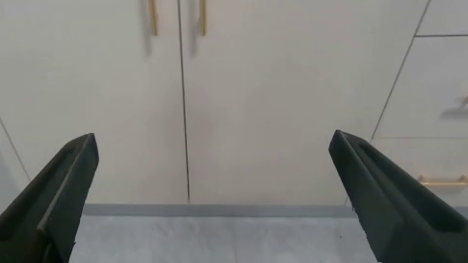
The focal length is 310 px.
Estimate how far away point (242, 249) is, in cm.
83.6
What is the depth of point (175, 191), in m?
0.80
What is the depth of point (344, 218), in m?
0.90
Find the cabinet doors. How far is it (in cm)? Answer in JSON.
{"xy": [271, 76], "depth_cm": 58.6}
